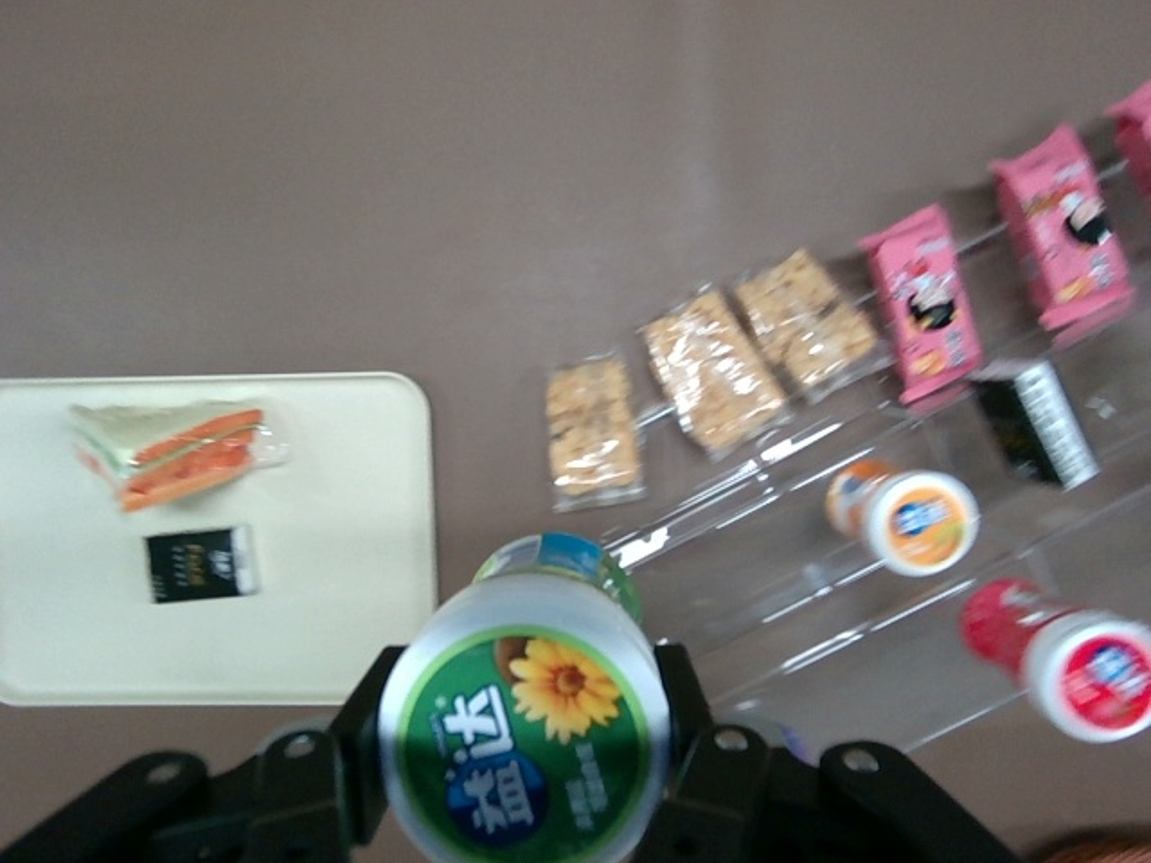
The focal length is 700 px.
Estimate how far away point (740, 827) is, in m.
0.079
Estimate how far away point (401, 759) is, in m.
0.123
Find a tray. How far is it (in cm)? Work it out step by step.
Location: (342, 520)
Endpoints: (218, 378), (218, 703)
Span in pixels = 703 − 378 = 325 px
Physical span ≈ 26.5 cm
Distance from the camera = focal length × physical span ÷ span in pixels = 700 × 26.5 ÷ 325 = 57.1 cm
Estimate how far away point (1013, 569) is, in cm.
53.0
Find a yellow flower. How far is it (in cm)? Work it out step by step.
Location: (565, 691)
Endpoints: (523, 658), (597, 724)
Span in pixels = √((597 − 523)² + (724 − 658)²) = 99 px
Physical span ≈ 1.8 cm
Distance from the camera = focal length × physical span ÷ span in pixels = 700 × 1.8 ÷ 99 = 12.7 cm
